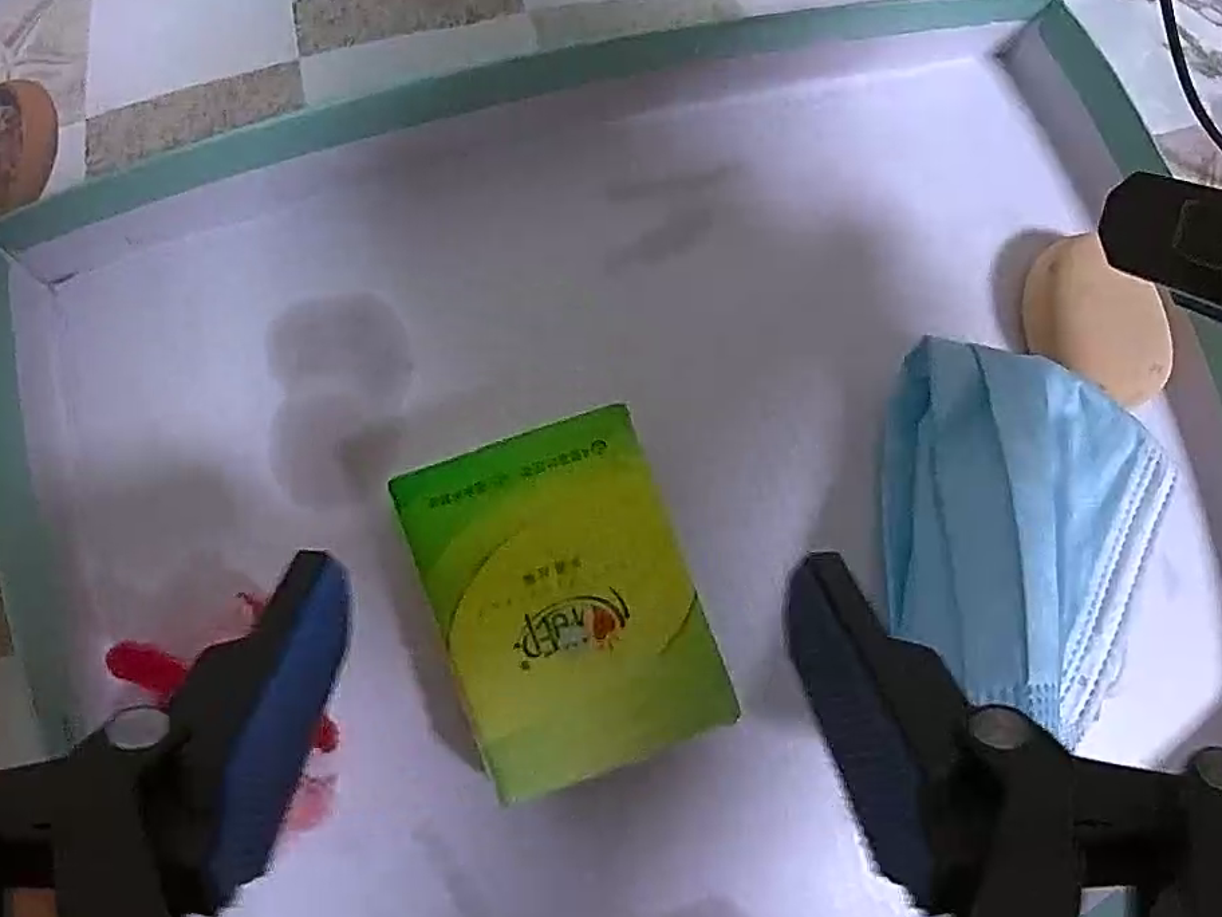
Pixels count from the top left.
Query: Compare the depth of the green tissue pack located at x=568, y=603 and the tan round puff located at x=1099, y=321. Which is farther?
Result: The tan round puff is the more distant one.
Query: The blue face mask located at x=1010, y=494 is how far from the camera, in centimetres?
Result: It's about 14.3 centimetres away.
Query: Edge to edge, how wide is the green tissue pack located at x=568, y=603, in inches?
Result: Something like 1.8 inches.
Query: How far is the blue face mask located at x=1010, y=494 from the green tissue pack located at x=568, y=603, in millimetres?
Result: roughly 89 millimetres
